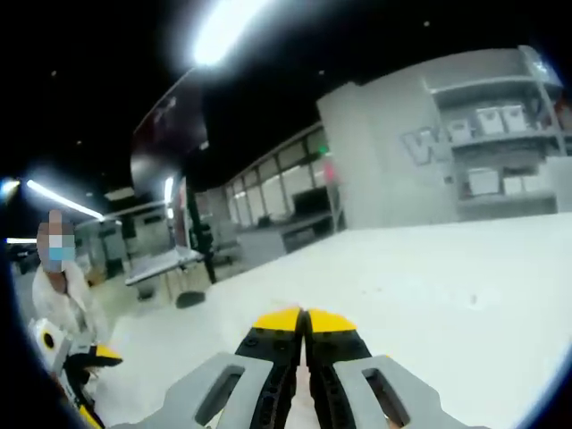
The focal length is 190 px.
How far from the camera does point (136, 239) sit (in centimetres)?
295.6

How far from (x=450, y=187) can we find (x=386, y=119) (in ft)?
4.862

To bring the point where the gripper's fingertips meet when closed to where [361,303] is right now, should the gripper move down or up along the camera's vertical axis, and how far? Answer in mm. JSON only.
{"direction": "down", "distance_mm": 107}

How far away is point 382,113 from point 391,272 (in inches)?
121.06

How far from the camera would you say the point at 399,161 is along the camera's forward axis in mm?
2566

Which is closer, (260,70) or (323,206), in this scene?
(260,70)

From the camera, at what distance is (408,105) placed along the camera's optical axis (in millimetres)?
2170

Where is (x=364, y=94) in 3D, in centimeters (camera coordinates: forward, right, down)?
(259.7, 116.2, -223.2)

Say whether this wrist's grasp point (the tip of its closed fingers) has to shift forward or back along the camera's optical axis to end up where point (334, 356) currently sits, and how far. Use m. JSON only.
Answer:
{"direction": "back", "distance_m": 0.066}

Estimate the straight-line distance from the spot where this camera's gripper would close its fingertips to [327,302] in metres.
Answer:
0.276

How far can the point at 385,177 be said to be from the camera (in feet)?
9.152

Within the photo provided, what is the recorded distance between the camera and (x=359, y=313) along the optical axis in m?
0.304

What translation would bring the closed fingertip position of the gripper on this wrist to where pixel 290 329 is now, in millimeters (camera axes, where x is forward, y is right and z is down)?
(-46, -15, -2)

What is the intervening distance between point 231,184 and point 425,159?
16.298 feet

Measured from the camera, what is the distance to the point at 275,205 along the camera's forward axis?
4.883 m

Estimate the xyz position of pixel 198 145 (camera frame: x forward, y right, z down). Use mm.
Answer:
(471, -293, -228)

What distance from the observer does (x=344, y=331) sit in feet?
0.265

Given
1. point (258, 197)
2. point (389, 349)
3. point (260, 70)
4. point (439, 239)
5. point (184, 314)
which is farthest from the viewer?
point (258, 197)

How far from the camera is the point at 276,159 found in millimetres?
4616

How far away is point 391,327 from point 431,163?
287.7 centimetres

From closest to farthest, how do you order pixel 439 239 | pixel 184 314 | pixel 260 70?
pixel 184 314, pixel 439 239, pixel 260 70

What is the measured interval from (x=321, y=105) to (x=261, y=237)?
9.276ft

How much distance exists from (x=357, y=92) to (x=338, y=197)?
2.032m

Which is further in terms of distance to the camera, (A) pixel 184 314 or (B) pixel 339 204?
(B) pixel 339 204

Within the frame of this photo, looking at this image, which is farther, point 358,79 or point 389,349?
point 358,79

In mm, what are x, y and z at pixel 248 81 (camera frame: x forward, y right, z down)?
(2289, -783, -2207)

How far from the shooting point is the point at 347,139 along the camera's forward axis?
3.108m
